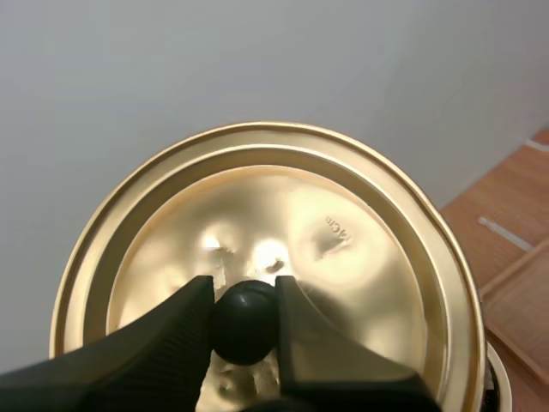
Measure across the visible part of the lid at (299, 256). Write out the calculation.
Real span ~ 15.3 cm
Opposite edges: (86, 227), (472, 281)
Span in the image = sqrt((472 - 86)**2 + (281 - 227)**2) = 390 px
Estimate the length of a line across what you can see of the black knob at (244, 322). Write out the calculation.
Real span ~ 2.7 cm
Opposite edges: (244, 281), (244, 365)
Span in the image = 365 - 281 = 84 px
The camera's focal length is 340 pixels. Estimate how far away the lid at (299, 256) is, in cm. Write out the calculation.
Distance from the camera = focal length * real span / span in the image = 340 * 15.3 / 390 = 13.3 cm
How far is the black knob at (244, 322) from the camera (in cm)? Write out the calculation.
Distance from the camera = focal length * real span / span in the image = 340 * 2.7 / 84 = 10.9 cm
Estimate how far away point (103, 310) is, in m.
0.14
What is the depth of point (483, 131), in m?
0.50
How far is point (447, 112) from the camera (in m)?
0.45
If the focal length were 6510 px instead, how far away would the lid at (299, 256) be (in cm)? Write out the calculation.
Distance from the camera = focal length * real span / span in the image = 6510 * 15.3 / 390 = 255.4 cm
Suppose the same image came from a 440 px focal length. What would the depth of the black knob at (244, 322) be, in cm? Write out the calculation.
Distance from the camera = focal length * real span / span in the image = 440 * 2.7 / 84 = 14.1 cm
